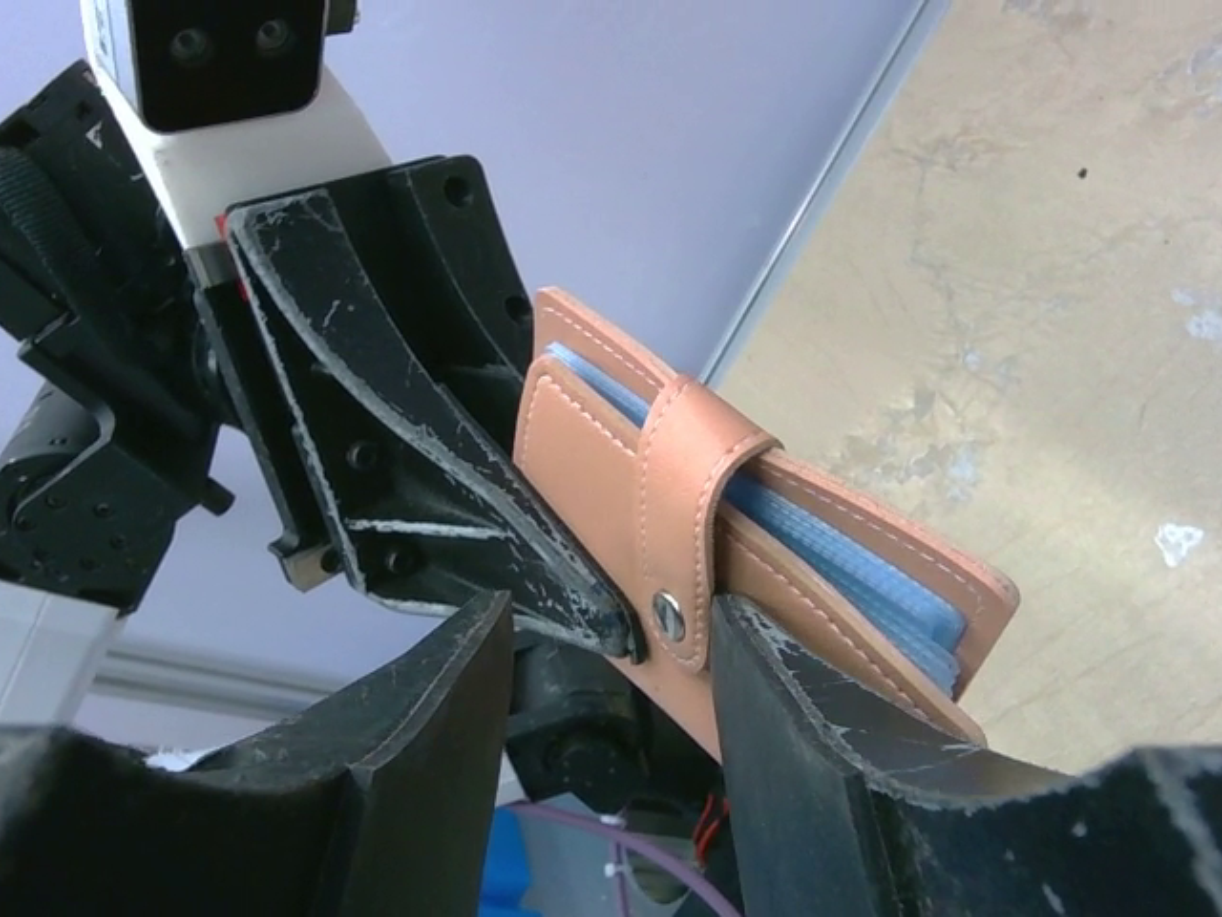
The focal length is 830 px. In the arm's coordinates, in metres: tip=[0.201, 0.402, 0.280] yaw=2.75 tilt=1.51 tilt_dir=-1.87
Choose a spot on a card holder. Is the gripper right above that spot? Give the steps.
Card holder: at (699, 514)
Going straight down, the gripper lands at: (657, 632)
Error right in the image ~ 0.028 m
Error up in the image ~ 0.006 m
Image right, in the arm's axes = (cos(yaw), sin(yaw)) = (cos(2.75), sin(2.75)) = (-0.924, 0.382)
Image up, in the arm's axes = (-sin(yaw), cos(yaw)) = (-0.382, -0.924)
Move = error right * image right + error up * image up = 0.028 * (-0.924, 0.382) + 0.006 * (-0.382, -0.924) = (-0.028, 0.005) m
Target = tip + move = (0.201, 0.402) + (-0.028, 0.005) = (0.173, 0.407) m
Length of the move = sqrt((-0.028)**2 + 0.005**2) = 0.028 m
Lined up (within 0.02 m)? 0.028 >= 0.02, so no
